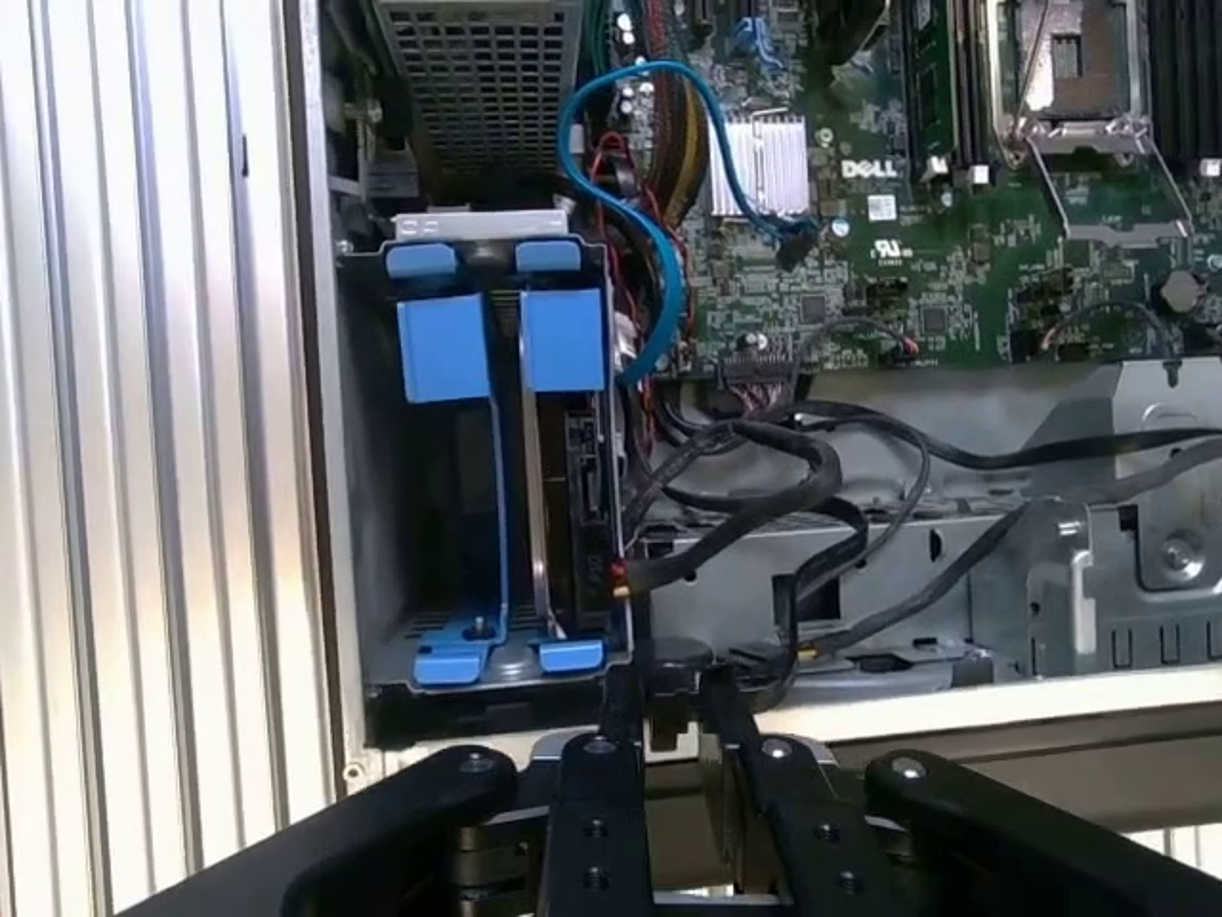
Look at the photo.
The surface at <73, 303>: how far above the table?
0 mm
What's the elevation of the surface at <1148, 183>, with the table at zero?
17 mm
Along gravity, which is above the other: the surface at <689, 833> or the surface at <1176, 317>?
The surface at <689, 833>
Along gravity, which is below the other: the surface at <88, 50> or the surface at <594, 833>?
The surface at <88, 50>
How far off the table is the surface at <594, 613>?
147 mm
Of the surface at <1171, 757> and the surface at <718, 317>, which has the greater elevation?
The surface at <1171, 757>
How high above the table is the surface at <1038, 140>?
22 mm
